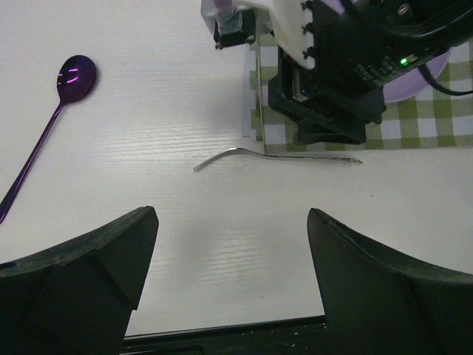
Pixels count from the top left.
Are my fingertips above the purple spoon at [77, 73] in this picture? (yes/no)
No
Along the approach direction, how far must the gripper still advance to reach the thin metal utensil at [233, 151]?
6.4 in
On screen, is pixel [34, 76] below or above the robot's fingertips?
Above
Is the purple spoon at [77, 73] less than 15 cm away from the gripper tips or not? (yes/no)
No
